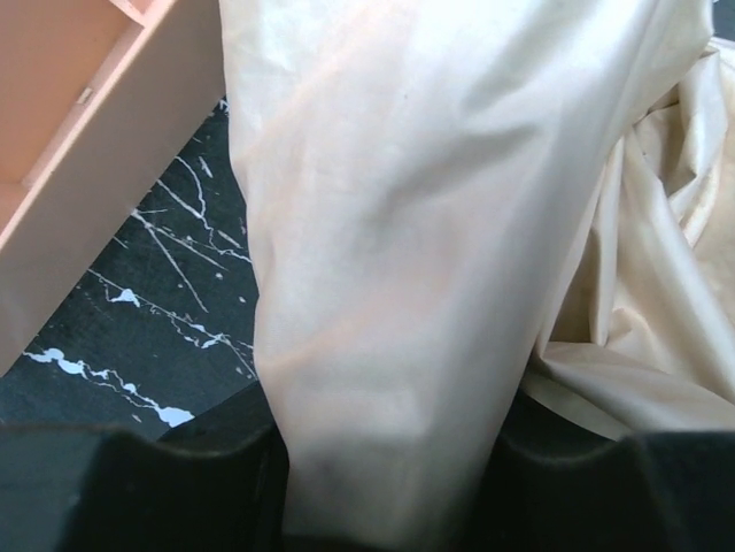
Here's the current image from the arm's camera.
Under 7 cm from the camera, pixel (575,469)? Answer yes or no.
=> yes
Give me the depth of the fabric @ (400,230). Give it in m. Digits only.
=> 0.068
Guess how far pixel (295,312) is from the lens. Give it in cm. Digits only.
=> 7.2
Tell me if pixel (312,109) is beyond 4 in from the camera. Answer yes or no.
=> no
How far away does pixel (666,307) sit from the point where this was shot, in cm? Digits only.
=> 11.9
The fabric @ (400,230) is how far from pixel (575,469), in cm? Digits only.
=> 3.8
